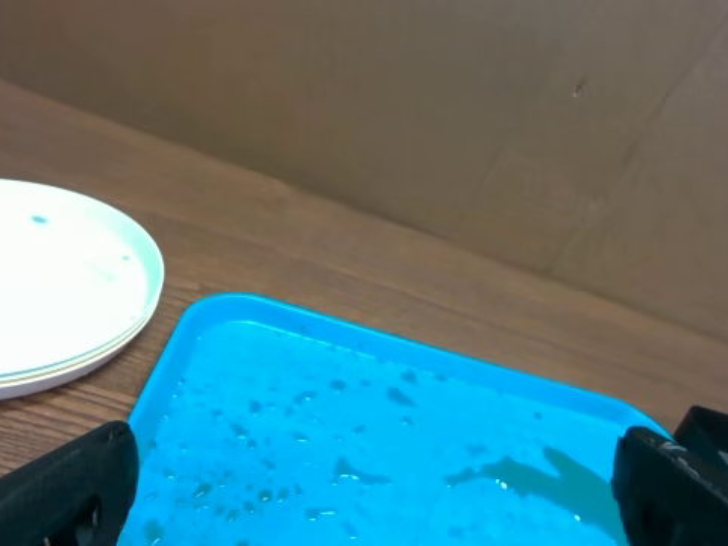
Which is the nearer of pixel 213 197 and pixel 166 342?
pixel 166 342

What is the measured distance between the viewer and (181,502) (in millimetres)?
238

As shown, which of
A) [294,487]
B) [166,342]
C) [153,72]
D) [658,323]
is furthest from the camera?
[658,323]

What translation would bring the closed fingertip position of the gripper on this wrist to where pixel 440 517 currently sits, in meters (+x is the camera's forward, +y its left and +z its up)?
(0.187, -0.043, -0.108)

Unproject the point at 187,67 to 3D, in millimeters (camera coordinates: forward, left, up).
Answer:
(564, 201, 234)

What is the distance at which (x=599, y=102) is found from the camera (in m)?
0.534

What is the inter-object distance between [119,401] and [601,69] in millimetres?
540

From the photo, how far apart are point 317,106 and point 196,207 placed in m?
0.189

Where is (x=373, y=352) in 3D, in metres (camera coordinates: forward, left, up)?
(0.382, -0.008, -0.062)

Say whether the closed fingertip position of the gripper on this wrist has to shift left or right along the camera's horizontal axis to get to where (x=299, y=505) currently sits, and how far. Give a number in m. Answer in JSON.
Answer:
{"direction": "left", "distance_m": 0.035}

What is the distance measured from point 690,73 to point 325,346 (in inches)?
19.07

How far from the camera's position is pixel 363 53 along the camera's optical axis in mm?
531

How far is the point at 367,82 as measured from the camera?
0.546m

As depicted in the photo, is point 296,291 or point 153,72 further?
point 153,72

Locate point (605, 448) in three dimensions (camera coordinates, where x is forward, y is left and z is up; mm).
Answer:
(390, -196, -142)

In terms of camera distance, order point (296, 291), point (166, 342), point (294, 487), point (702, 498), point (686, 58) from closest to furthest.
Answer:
1. point (702, 498)
2. point (294, 487)
3. point (166, 342)
4. point (296, 291)
5. point (686, 58)

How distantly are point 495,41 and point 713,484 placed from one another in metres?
0.523

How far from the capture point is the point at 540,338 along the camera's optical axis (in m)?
0.509

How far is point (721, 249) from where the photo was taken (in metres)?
0.628

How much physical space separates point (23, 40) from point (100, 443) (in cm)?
67.4

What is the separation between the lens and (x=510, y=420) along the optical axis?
14.82 inches

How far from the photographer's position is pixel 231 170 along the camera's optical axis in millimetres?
574

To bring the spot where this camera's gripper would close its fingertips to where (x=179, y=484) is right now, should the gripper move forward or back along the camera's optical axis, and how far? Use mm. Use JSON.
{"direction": "forward", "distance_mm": 150}

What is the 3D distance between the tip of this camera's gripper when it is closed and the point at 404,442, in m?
0.239

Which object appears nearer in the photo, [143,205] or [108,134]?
[143,205]

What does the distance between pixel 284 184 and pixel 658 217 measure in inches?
18.50

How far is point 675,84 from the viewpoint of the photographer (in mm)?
519
